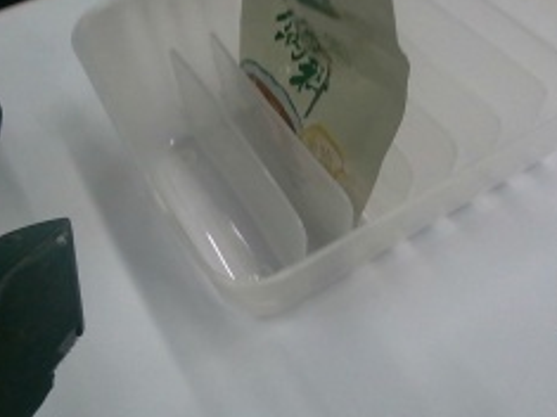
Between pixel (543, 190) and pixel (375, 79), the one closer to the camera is pixel (375, 79).
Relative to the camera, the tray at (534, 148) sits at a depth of 0.247 metres.
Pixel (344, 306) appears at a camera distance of 0.239 metres.
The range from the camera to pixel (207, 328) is 0.238 metres.
